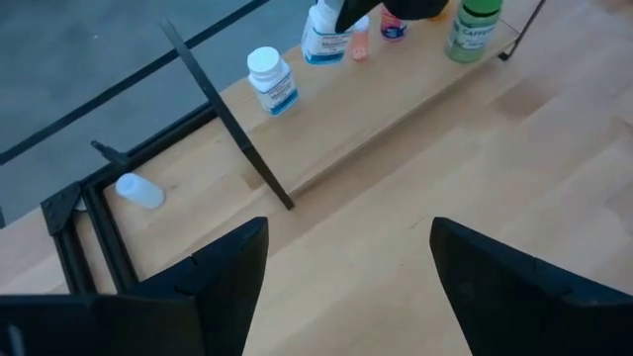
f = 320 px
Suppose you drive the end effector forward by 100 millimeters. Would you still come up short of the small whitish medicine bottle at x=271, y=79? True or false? true
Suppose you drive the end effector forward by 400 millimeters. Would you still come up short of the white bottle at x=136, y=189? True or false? false
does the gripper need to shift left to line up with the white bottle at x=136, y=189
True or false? true
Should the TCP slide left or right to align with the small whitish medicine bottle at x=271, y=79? left
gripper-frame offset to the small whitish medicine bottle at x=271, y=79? 69 millimeters left, then 39 millimeters up, then 307 millimeters forward
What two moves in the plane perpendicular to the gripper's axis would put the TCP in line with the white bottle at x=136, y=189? 252 millimeters left, then 98 millimeters down
